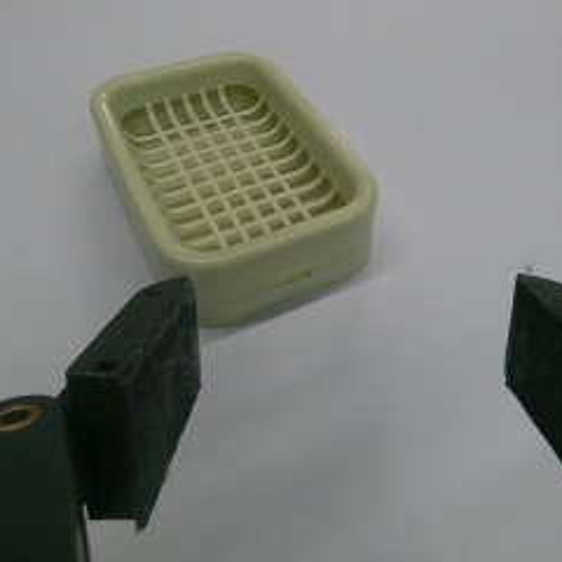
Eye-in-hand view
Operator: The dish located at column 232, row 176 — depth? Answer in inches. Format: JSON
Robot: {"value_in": 8.2}
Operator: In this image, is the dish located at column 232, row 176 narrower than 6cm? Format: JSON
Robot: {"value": false}
